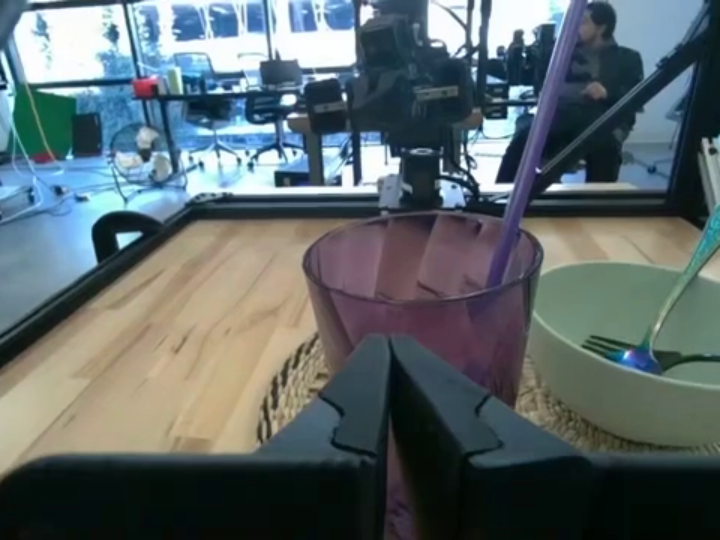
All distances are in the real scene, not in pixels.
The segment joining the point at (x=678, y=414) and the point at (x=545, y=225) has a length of 47.8 centimeters.
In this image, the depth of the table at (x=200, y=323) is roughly 47.8 centimeters.
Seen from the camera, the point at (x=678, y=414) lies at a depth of 25.0 centimeters.
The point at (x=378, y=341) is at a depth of 10.2 centimeters.
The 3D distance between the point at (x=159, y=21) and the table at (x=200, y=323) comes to 481.6 centimeters.
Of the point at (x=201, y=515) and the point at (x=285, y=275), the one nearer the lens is the point at (x=201, y=515).
